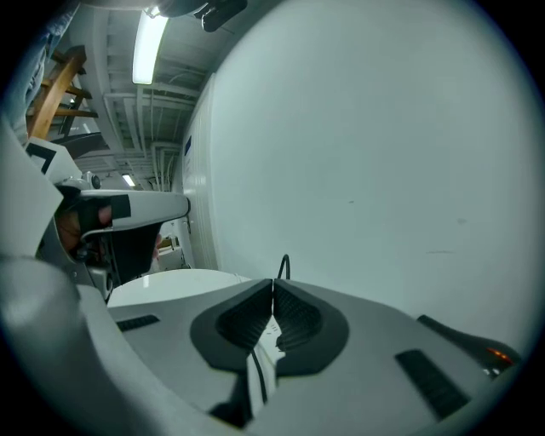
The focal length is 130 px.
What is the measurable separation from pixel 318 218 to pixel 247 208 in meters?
0.226

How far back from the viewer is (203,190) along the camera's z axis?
25.07 inches

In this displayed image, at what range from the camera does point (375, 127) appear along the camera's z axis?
5.69 inches

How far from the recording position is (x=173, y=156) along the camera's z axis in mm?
1313

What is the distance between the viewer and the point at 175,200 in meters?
0.107

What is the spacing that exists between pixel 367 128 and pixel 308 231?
213mm

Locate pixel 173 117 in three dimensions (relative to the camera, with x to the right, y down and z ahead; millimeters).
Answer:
(-1013, -997, 902)

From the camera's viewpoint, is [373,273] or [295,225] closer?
[373,273]

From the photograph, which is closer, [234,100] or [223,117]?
[234,100]

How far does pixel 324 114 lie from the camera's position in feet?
0.643

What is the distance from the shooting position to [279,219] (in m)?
0.303

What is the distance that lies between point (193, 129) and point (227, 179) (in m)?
0.745

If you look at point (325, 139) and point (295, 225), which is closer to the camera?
point (325, 139)

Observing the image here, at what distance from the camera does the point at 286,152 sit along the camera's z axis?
0.875 ft

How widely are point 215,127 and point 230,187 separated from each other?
0.348 metres

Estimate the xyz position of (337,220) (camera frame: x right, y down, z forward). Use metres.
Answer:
(0.112, 0.008, 0.212)

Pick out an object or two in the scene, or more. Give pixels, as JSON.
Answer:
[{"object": "strip", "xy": [271, 346]}]

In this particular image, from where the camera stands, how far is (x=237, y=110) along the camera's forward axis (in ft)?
1.234
